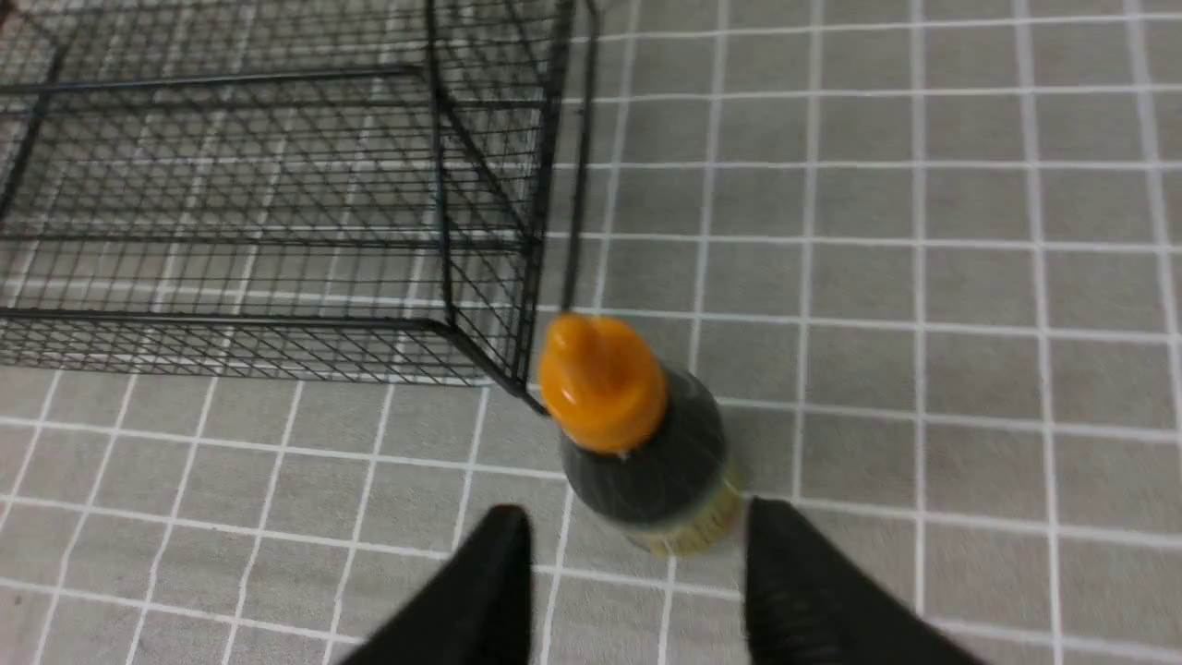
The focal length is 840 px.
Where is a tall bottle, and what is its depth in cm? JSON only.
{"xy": [633, 409], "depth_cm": 21.6}
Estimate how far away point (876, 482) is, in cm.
35.0
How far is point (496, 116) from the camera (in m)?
0.463
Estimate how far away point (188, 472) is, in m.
0.425
